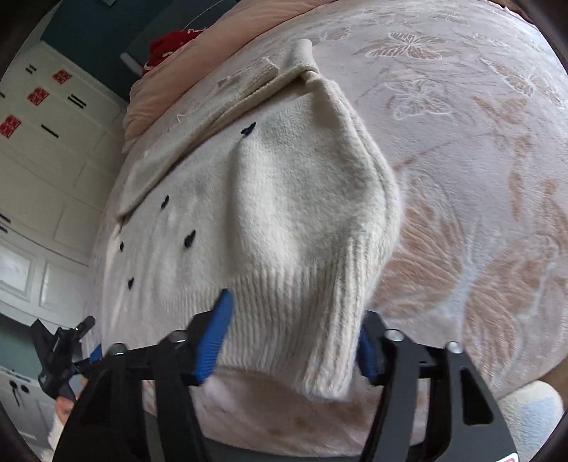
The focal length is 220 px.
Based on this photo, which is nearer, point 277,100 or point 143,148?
point 277,100

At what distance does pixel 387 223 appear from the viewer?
0.103 metres

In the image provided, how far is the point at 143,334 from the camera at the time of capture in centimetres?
19.9

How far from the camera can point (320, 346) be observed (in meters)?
0.084

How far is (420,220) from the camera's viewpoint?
0.097 m

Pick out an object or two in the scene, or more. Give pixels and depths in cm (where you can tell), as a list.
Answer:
- sweater (284, 199): 15.1 cm
- rolled pink duvet (213, 43)

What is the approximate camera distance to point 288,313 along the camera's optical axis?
0.114 metres

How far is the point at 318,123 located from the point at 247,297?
0.474 ft

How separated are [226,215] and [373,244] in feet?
0.399

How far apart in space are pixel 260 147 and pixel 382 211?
0.426 feet

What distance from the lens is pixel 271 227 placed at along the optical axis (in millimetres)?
143

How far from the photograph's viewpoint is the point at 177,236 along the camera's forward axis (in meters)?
0.220

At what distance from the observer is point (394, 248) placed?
0.102 meters

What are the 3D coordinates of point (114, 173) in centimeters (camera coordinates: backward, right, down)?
(-127.3, -133.4, -50.7)

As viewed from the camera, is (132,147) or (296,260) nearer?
(296,260)

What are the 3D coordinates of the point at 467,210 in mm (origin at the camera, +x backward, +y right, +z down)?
(-88, 100, -15)

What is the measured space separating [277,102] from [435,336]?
0.265 meters

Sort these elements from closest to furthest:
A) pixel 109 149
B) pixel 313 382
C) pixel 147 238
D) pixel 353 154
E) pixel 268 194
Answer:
pixel 313 382 < pixel 353 154 < pixel 268 194 < pixel 147 238 < pixel 109 149
